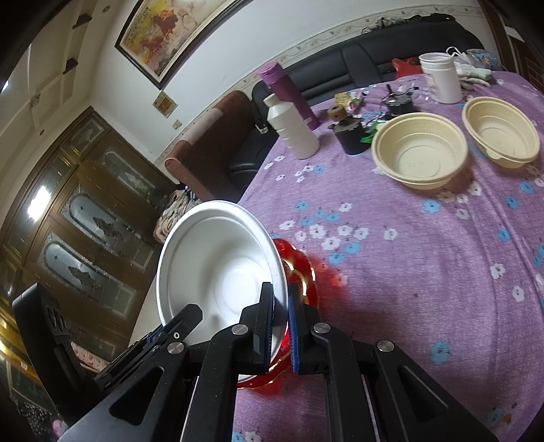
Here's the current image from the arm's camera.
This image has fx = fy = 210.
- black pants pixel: not in frame
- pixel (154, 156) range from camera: 2.80 m
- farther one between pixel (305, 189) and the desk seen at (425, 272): pixel (305, 189)
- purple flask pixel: (289, 91)
